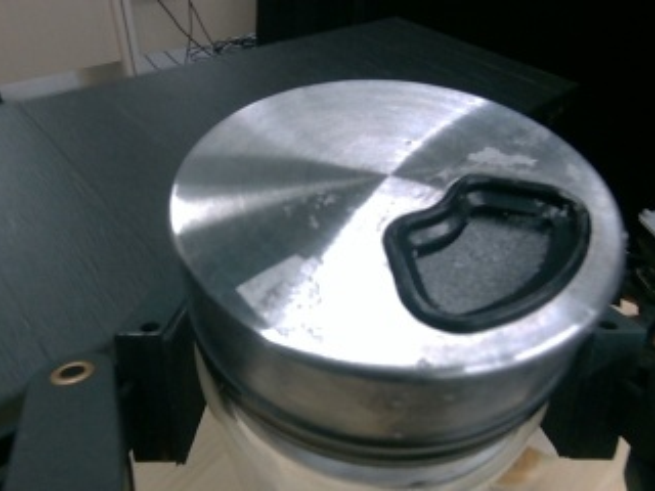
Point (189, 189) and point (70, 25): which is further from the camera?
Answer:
point (70, 25)
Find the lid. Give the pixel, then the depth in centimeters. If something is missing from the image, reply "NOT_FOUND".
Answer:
(338, 236), 6 cm
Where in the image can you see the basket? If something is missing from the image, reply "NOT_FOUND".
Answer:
NOT_FOUND
